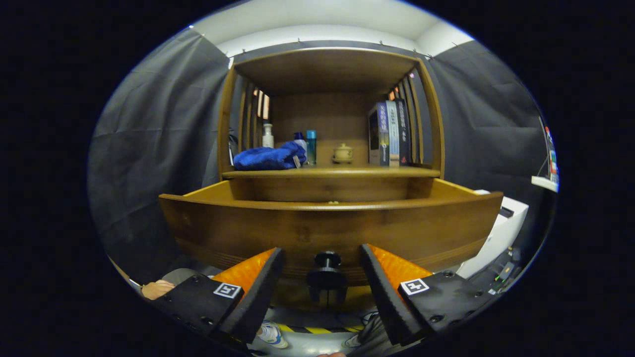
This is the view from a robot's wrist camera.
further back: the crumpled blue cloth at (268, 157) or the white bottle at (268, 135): the white bottle
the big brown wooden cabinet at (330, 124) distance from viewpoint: 692 millimetres
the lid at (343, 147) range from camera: 619 millimetres
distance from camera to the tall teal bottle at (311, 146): 629 millimetres
